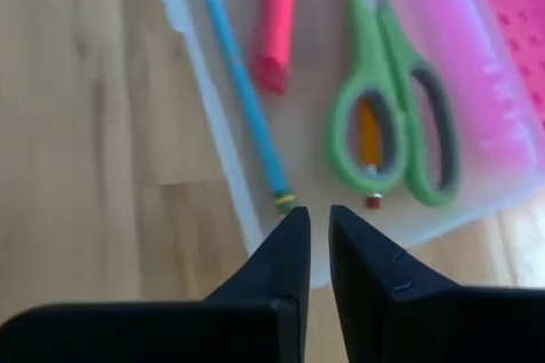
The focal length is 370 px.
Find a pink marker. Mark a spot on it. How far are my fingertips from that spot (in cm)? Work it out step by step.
Where the fingertips would meet: pixel (314, 221), depth: about 10.9 cm
Pink marker: pixel (277, 12), depth: about 16.6 cm
Forward = object depth - fingertip depth = 16.6 - 10.9 = 5.7 cm
Right of the fingertips: about -1.1 cm
Down from the fingertips: about -8.4 cm
Total distance = sqrt(forward^2 + right^2 + down^2) = sqrt(5.7^2 + (-1.1)^2 + (-8.4)^2) = 10.2 cm
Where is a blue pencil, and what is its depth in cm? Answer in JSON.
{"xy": [241, 77], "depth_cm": 16.1}
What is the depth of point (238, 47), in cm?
16.6
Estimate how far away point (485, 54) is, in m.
0.202
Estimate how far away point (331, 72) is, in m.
0.177
